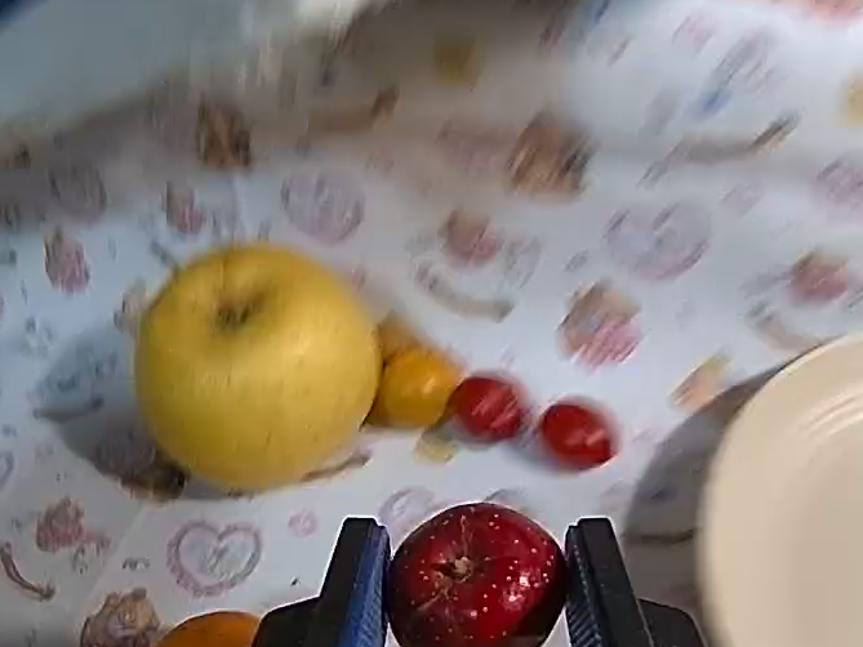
**Question:** Explaining to a person looking back at the camera: is the big yellow apple at (x=256, y=365) on their left or right relative to the small red apple at (x=472, y=588)?
**Answer:** right

**Question:** Which should you avoid if you want the smaller object, the big yellow apple at (x=256, y=365) or the small red apple at (x=472, y=588)?
**Answer:** the big yellow apple

